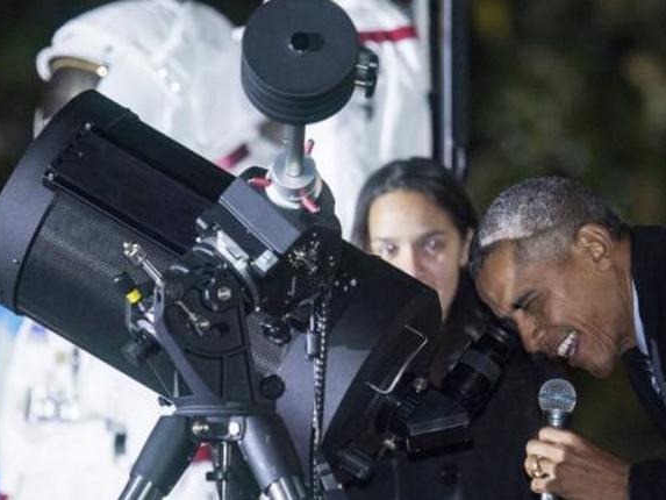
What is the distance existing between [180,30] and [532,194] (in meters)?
3.20

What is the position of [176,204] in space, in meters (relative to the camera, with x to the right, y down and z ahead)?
(-0.30, -0.09, 10.76)

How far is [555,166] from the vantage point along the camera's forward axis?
74.2 ft

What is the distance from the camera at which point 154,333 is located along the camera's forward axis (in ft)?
33.6

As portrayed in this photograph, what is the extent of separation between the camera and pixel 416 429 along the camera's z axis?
11.0 meters

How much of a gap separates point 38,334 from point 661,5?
29.5ft

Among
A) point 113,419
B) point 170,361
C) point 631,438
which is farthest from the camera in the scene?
point 631,438

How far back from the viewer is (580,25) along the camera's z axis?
78.1 ft

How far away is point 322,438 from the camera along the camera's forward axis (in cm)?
1064

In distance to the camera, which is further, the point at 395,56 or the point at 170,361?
the point at 395,56

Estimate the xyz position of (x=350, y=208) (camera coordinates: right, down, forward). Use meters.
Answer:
(0.05, -0.11, 14.74)

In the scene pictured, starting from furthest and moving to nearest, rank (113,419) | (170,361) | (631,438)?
(631,438) > (113,419) > (170,361)

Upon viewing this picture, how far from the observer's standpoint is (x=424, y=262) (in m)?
13.5

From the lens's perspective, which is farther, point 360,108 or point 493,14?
point 493,14

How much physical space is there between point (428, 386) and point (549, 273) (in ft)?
2.85

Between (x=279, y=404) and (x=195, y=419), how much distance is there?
1.54 ft

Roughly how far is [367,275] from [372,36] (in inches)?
173

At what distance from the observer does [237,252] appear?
403 inches

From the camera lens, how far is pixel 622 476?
37.1 feet

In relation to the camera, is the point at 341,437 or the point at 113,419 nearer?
the point at 341,437

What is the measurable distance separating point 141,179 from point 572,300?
1.42 meters

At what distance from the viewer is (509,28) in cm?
2329

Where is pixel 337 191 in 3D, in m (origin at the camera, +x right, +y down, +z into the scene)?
(0.01, -0.15, 14.73)
